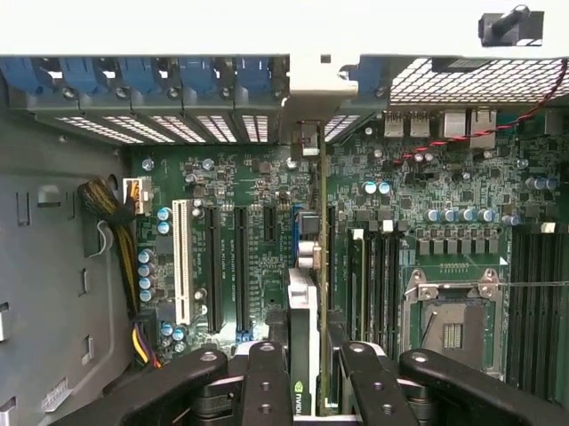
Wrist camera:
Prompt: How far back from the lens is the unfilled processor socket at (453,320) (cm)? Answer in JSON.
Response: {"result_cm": 25.9}

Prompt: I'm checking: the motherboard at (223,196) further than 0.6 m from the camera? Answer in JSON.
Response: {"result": false}

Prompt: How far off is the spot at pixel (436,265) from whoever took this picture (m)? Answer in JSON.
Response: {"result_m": 0.257}

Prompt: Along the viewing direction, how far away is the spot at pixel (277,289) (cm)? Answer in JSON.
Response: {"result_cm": 25.3}

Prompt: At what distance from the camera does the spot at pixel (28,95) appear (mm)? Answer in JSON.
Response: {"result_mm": 132}

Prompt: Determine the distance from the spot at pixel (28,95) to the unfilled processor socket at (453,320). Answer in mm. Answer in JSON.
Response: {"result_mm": 286}

